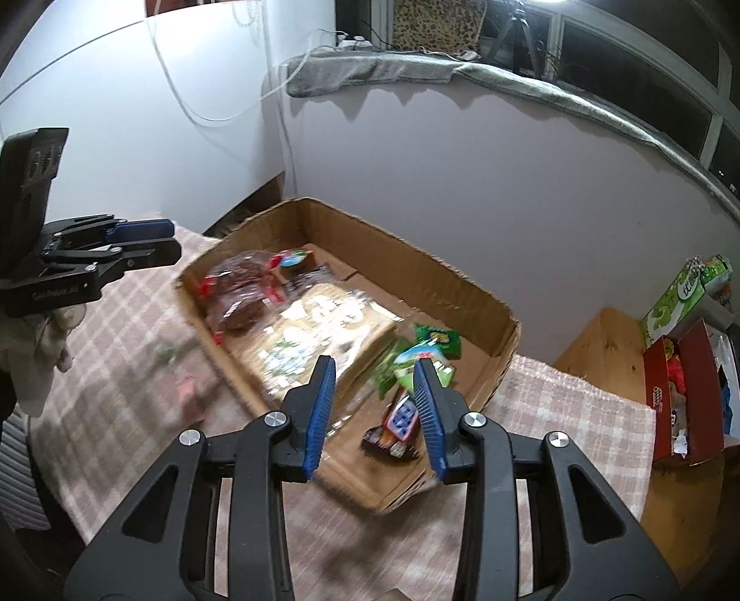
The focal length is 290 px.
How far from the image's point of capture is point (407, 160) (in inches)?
22.57

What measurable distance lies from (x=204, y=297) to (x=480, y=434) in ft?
0.819

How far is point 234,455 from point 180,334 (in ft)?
0.830

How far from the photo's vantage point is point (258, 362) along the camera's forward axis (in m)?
0.202

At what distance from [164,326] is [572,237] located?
2.412 ft

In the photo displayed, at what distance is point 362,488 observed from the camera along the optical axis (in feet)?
0.558

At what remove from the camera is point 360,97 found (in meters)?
0.506

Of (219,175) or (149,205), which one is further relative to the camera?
(219,175)

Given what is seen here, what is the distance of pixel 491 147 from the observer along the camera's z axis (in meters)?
0.468

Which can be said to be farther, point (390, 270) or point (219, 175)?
point (219, 175)

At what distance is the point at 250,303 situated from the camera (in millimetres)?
236

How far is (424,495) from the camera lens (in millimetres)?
171

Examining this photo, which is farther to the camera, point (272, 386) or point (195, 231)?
point (195, 231)

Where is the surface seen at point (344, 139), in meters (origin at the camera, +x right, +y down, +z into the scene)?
(-0.061, -0.380, 0.603)

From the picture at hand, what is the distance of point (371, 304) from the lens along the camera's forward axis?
225 mm

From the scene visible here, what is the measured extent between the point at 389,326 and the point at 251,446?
0.164 m

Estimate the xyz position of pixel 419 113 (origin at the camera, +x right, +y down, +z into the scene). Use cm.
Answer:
(10.0, -37.4, 48.5)
